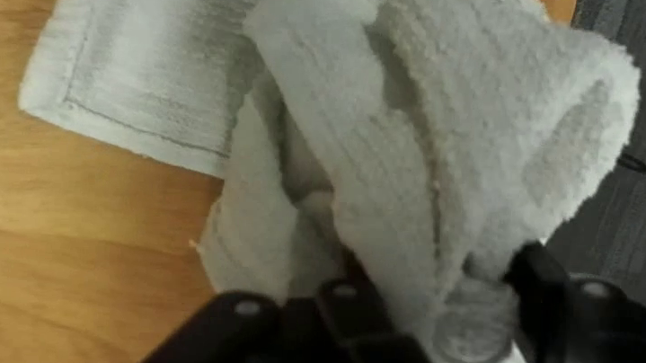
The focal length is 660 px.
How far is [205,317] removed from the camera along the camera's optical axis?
0.117 metres

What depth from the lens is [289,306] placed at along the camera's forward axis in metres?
0.131

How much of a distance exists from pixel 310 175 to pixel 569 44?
72 millimetres

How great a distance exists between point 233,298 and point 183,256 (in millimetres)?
148

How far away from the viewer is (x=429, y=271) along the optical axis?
0.463 feet

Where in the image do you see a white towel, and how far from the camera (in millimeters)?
(455, 85), 155 millimeters

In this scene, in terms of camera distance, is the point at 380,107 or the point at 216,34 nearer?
the point at 380,107

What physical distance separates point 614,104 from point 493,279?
5.4 cm

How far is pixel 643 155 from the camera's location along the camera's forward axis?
174.6 cm

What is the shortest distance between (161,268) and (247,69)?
0.085m

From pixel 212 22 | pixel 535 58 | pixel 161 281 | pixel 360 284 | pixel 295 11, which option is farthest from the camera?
pixel 161 281

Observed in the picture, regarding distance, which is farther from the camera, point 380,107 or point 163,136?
point 163,136

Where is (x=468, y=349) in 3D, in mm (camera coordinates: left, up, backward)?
(-32, -37, -145)

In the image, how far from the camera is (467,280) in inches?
5.76

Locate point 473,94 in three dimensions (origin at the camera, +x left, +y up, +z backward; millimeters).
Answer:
(-35, 20, -154)

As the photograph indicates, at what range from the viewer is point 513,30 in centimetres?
16.3

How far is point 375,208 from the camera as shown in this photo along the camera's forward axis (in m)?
0.149

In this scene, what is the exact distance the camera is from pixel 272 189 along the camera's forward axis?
175 mm
